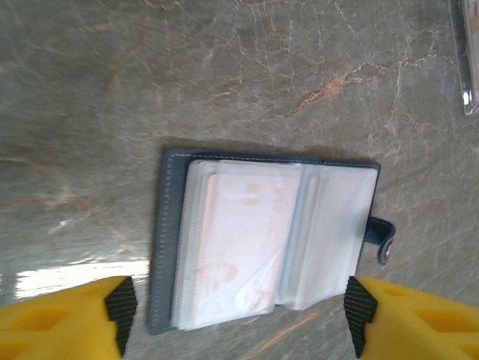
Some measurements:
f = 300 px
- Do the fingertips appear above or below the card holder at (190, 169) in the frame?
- Below.
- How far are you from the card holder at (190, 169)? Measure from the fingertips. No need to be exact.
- Roughly 7cm.
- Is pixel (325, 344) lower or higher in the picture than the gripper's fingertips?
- Lower.
